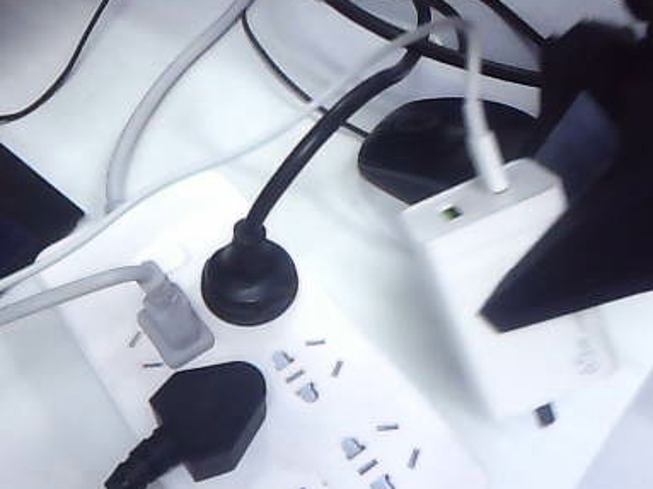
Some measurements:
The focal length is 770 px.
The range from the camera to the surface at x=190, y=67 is 438 mm.
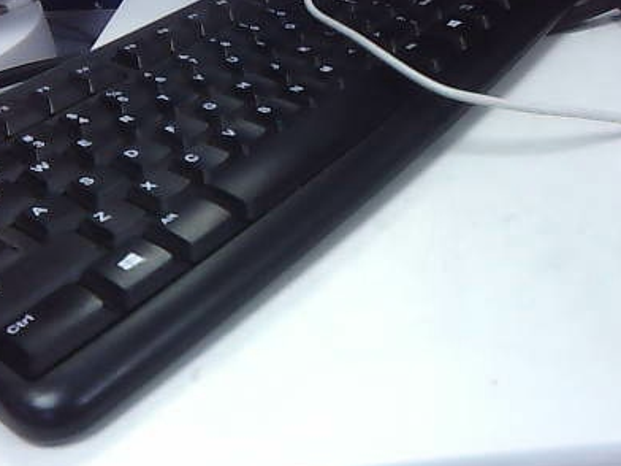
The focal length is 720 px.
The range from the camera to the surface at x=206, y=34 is 316 mm.
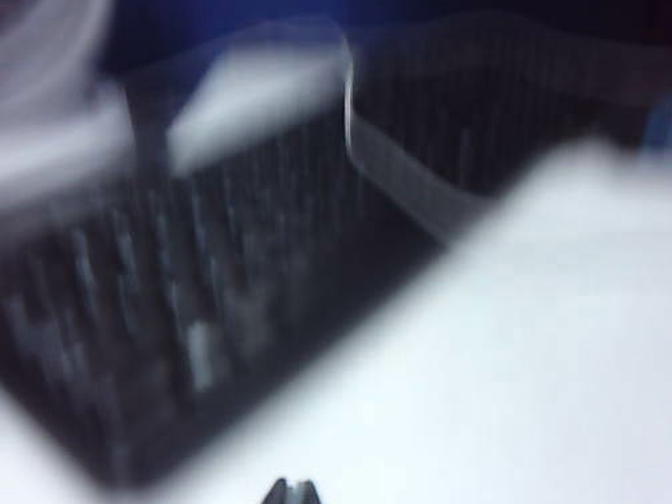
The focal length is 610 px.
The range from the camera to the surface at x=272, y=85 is 574 mm.
